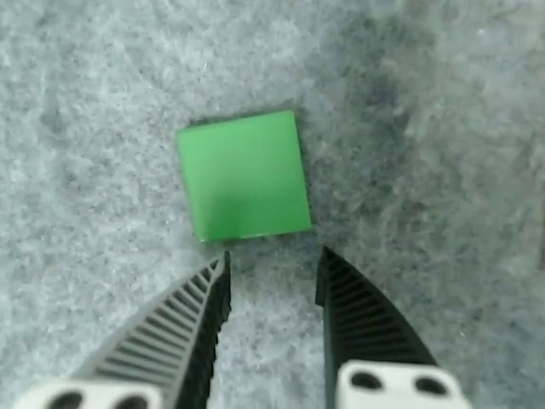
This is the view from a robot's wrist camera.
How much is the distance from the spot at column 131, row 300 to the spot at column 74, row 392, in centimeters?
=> That's roughly 6.3 cm.
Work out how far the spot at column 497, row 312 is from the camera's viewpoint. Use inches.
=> 4.8 in from the camera.
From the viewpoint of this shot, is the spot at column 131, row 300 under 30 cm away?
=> Yep
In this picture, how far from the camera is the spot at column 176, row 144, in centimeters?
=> I'd say 11.9 cm.
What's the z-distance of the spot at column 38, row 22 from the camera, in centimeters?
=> The camera is 11.8 cm from the spot at column 38, row 22.
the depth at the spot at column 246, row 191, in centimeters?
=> I'd say 11.2 cm.
